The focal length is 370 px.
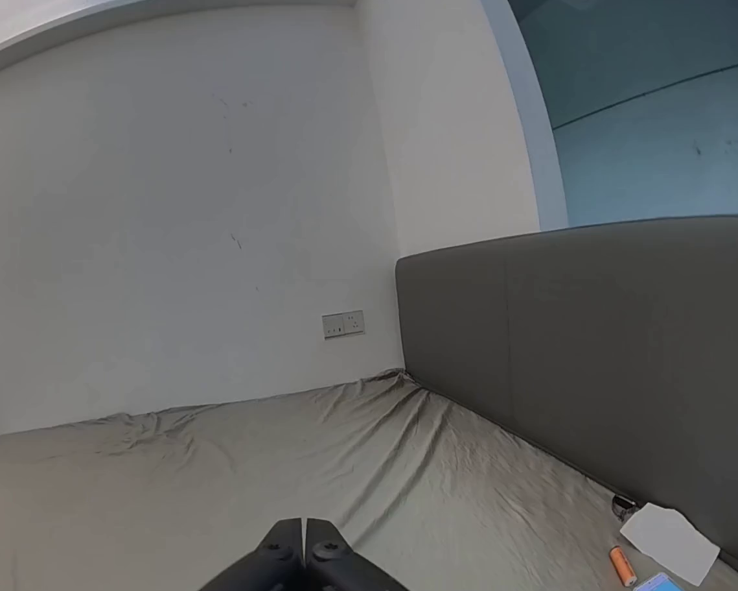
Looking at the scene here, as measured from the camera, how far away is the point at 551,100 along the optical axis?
5.168 meters

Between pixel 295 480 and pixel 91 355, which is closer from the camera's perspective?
pixel 295 480

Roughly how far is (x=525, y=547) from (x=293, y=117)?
166.9 cm

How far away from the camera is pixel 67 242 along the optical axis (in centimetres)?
118.4

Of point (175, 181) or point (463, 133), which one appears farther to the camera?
point (175, 181)

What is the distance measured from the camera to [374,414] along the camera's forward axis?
115.7cm

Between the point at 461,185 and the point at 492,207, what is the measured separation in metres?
0.170

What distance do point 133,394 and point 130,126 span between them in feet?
3.829

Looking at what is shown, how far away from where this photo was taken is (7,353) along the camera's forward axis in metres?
1.063

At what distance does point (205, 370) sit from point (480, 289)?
1.093m

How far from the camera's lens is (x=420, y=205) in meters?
1.404

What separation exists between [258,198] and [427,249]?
70.5 cm

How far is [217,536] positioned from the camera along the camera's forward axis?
0.543m

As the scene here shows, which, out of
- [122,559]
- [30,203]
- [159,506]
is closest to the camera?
[122,559]

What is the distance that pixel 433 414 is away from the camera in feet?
3.640

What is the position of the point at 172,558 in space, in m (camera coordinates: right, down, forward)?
(-0.339, 0.456, 0.464)

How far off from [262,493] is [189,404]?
825 mm

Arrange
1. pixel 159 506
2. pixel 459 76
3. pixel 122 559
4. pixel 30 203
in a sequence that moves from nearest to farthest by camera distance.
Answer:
pixel 122 559, pixel 159 506, pixel 459 76, pixel 30 203

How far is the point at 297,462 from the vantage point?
84.8 cm

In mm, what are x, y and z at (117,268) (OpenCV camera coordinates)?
(-1004, -148, 1260)

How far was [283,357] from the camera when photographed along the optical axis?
1.481m

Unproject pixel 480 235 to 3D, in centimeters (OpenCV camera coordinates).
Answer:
(33.5, -18.4, 108.1)
